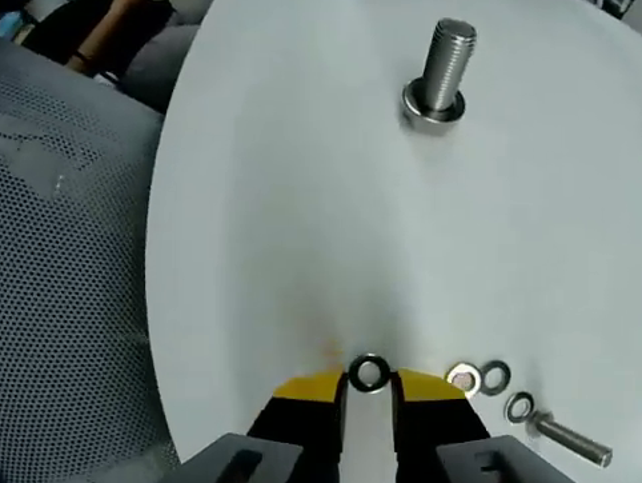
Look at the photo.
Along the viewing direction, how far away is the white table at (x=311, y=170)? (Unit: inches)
5.8 inches
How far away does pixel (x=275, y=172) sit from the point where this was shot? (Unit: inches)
5.9 inches
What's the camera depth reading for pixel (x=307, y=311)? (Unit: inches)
5.1 inches
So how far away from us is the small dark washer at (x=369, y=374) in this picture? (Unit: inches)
4.6 inches
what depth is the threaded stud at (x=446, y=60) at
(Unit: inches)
3.8 inches
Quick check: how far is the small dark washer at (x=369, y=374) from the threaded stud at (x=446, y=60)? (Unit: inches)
5.8 inches
